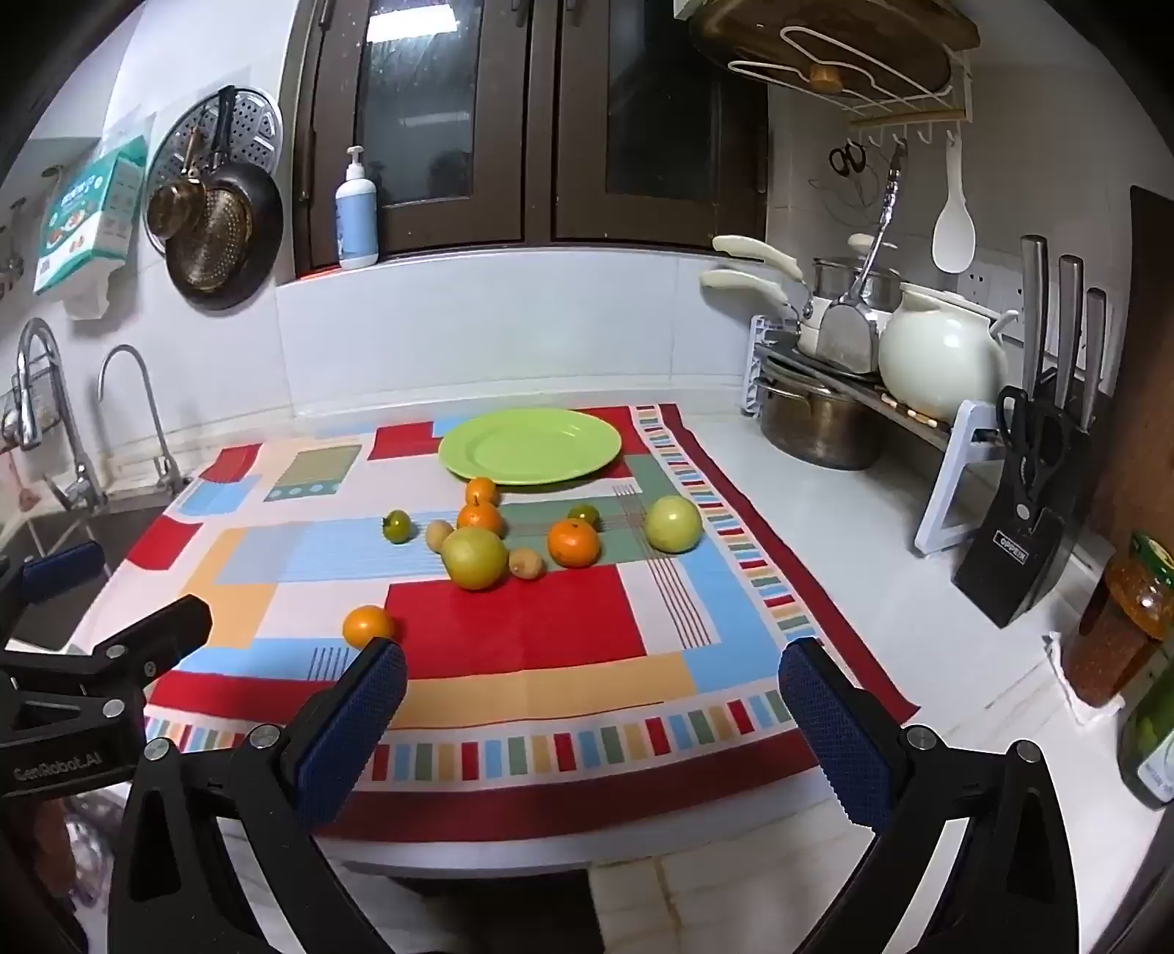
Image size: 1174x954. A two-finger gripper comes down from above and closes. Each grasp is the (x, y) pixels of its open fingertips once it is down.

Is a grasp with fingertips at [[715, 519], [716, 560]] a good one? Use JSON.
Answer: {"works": false, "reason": "misses"}

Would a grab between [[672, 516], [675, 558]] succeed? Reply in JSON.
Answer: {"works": true}

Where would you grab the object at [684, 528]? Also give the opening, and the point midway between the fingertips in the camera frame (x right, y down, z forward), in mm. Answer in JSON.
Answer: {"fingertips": [[622, 531], [719, 541]], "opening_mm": 84, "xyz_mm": [67, 27, 385]}

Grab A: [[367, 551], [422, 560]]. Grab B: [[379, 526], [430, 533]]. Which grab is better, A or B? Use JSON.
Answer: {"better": "B", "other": "misses"}

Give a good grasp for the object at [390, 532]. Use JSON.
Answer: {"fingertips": [[382, 553], [416, 518]]}

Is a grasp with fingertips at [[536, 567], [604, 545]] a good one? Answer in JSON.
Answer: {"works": false, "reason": "blocked"}

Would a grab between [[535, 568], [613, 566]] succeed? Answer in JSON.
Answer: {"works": false, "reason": "slips"}

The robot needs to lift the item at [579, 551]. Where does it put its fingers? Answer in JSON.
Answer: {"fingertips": [[536, 553], [611, 551]]}

